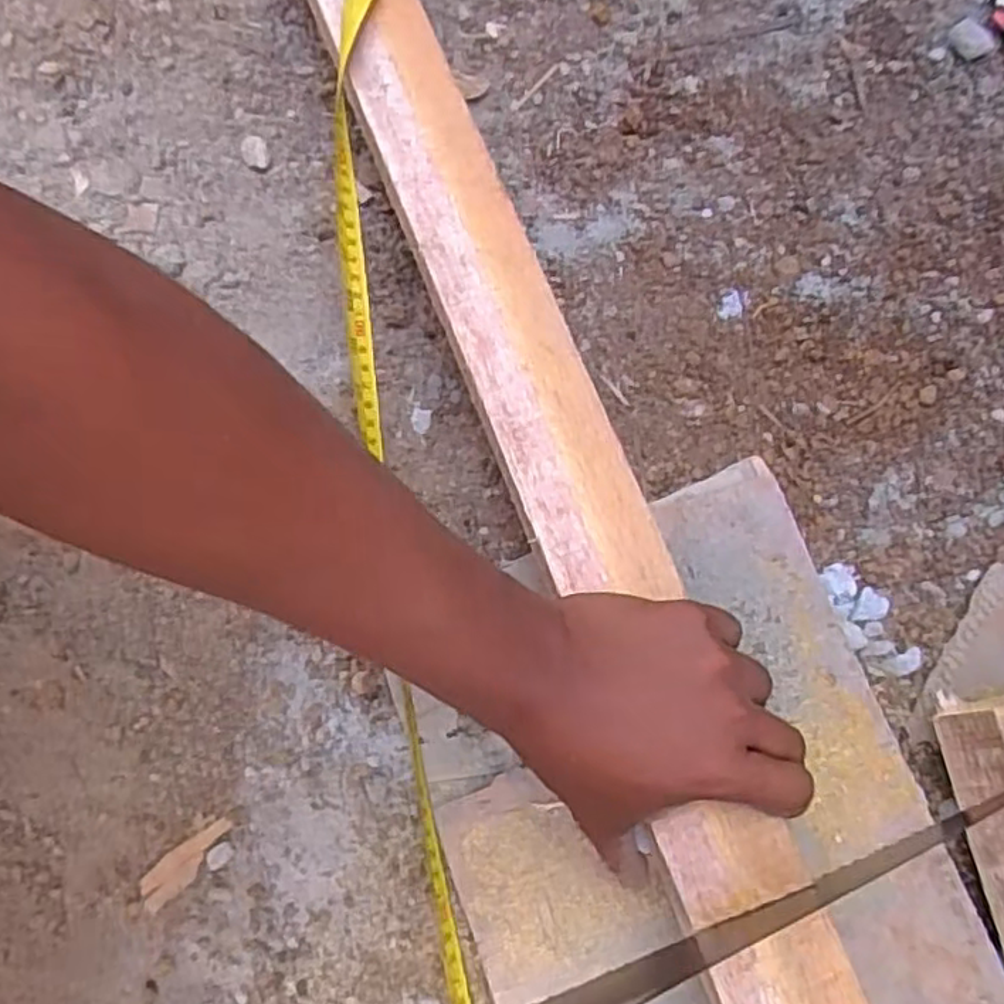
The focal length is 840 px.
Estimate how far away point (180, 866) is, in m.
0.443
